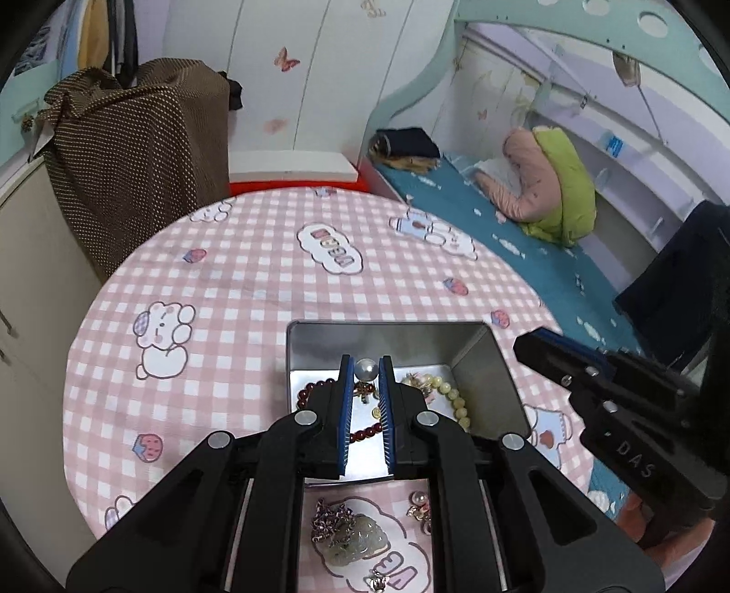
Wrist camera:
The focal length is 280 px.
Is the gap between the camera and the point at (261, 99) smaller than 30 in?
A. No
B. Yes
A. No
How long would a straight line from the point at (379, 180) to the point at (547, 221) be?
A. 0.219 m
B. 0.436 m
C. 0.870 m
C. 0.870 m
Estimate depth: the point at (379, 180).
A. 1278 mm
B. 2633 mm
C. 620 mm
A. 1278 mm
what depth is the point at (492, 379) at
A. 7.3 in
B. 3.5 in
A. 7.3 in
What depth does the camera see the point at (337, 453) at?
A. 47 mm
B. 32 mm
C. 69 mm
C. 69 mm
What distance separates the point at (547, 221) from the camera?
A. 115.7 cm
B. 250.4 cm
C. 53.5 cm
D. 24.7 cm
A. 115.7 cm
